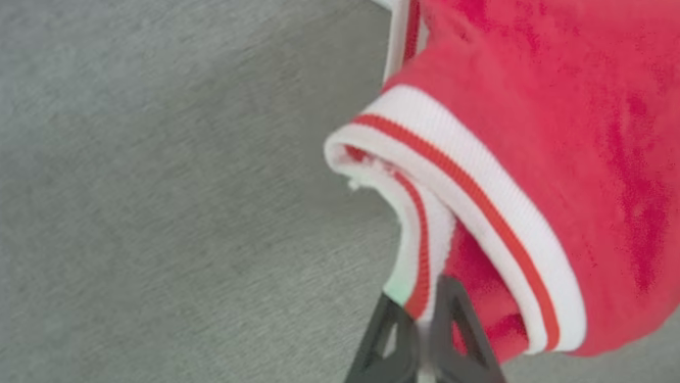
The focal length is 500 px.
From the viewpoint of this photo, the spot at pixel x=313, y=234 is 0.218 meters away.
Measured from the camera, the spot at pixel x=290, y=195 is 0.217 meters away.
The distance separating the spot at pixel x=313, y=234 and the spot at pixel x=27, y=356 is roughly 0.134 meters.
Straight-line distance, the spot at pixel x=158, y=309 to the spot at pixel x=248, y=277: 0.040 meters.
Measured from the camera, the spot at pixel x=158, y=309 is 0.227 meters away.
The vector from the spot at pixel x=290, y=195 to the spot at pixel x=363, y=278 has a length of 0.047 meters.
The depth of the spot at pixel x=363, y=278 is 0.218 meters.
